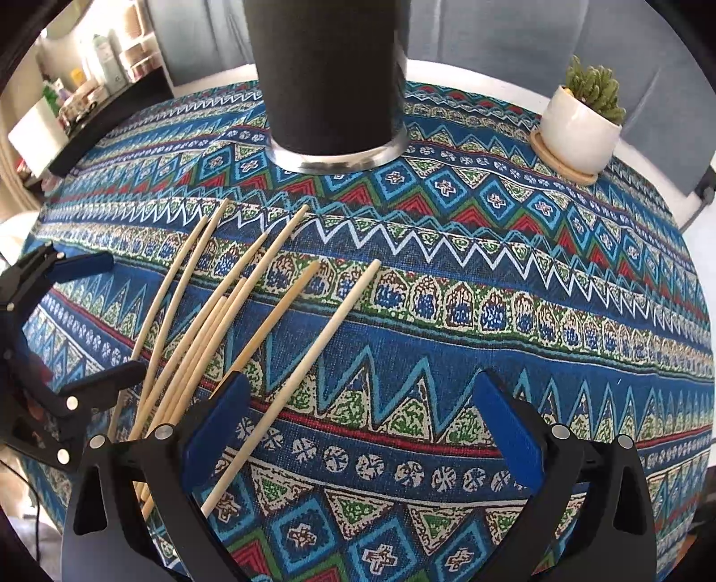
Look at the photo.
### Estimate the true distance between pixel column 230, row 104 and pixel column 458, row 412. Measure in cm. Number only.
39.3

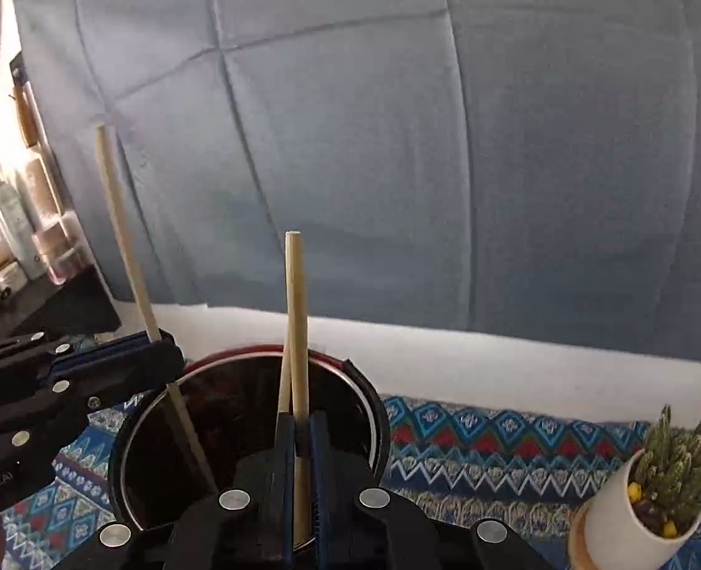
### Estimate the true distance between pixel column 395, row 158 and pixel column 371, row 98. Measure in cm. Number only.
5.5

